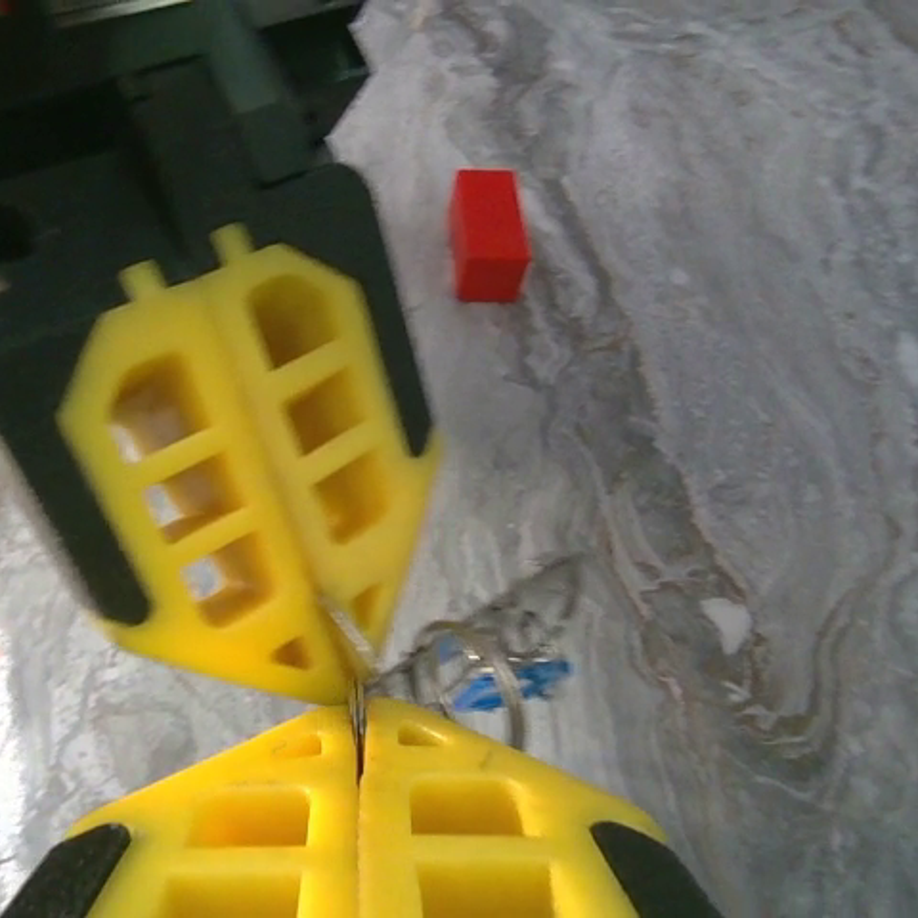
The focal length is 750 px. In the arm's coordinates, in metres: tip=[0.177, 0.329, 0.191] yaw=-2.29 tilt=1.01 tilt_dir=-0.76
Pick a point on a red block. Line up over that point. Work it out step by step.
Red block: at (490, 234)
Spot straight below the gripper: (326, 857)
Gap right in the image ≈ 0.073 m
Gap up in the image ≈ 0.249 m
Image right, in the arm's axes = (cos(yaw), sin(yaw)) = (cos(-2.29), sin(-2.29)) = (-0.659, -0.752)
Image up, in the arm's axes = (-sin(yaw), cos(yaw)) = (0.752, -0.659)
Move = gap right × image right + gap up × image up = 0.073 × (-0.659, -0.752) + 0.249 × (0.752, -0.659) = (0.139, -0.219) m
Goal = tip + move = (0.177, 0.329) + (0.139, -0.219) = (0.316, 0.110) m
Distance to move = √(0.139² + (-0.219)²) = 0.259 m
Lined up already (within 0.02 m)? 0.259 ≥ 0.02, so no
